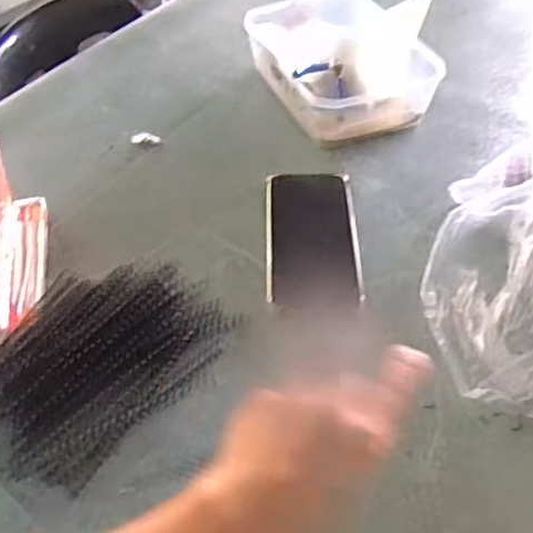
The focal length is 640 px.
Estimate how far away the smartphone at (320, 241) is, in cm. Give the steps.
Opposite edges: (314, 173), (314, 309)
Actual size parallel to the image plane ≈ 12.5 cm
Apparent size = 309 − 173 = 136 px
Depth = focal length × actual size ÷ apparent size = 640 × 12.5 ÷ 136 = 58.8 cm
